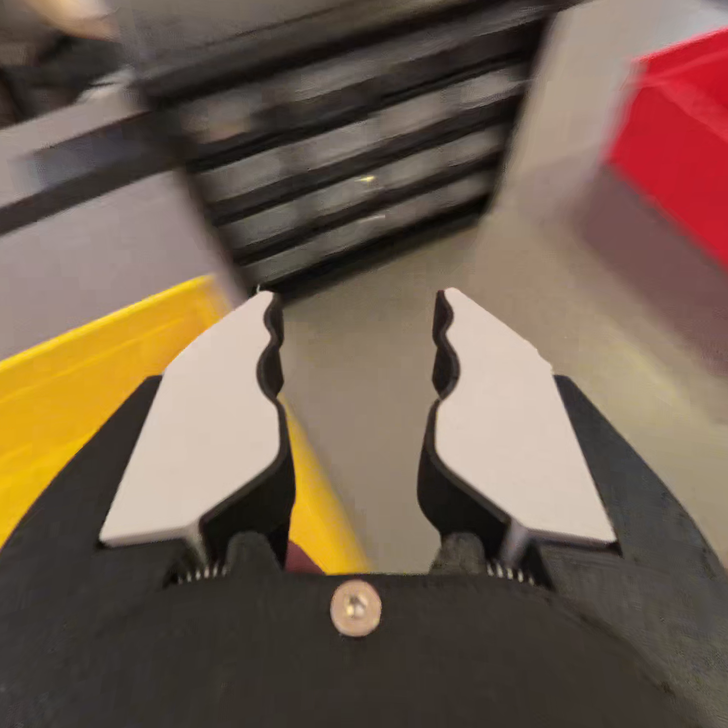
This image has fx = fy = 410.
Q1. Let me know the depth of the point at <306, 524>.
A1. The point at <306, 524> sits about 26.6 centimeters away.

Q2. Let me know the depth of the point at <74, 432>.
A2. The point at <74, 432> sits about 31.0 centimeters away.

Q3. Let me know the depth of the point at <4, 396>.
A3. The point at <4, 396> sits about 25.1 centimeters away.

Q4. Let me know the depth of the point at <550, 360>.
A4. The point at <550, 360> sits about 34.6 centimeters away.

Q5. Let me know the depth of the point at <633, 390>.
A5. The point at <633, 390> sits about 33.4 centimeters away.

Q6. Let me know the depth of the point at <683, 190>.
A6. The point at <683, 190> sits about 37.4 centimeters away.

